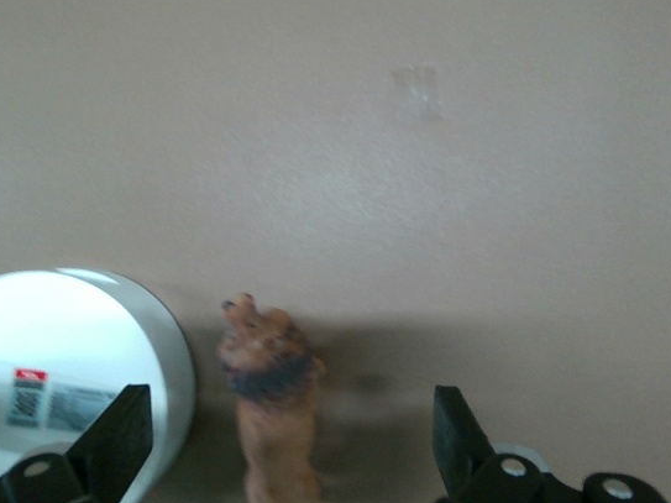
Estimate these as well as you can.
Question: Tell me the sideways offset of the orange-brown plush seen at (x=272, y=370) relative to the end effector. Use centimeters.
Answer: 0.7 to the left

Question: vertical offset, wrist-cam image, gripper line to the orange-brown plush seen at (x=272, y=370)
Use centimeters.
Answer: 0.9 up

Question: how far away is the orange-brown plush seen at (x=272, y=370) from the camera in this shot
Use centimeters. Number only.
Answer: 16.4

